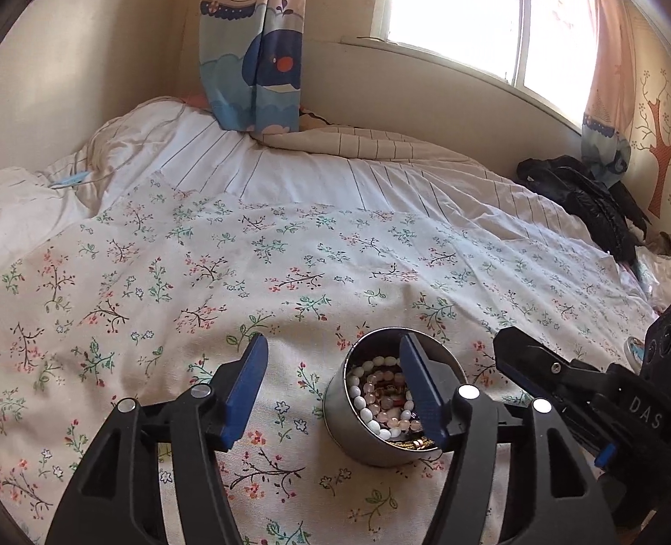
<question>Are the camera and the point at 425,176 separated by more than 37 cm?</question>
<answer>Yes.</answer>
